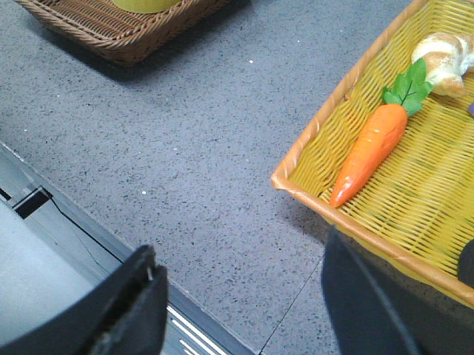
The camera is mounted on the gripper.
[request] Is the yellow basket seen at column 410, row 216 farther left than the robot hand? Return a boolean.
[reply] false
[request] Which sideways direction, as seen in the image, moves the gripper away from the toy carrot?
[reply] left
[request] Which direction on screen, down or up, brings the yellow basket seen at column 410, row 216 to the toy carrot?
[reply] up
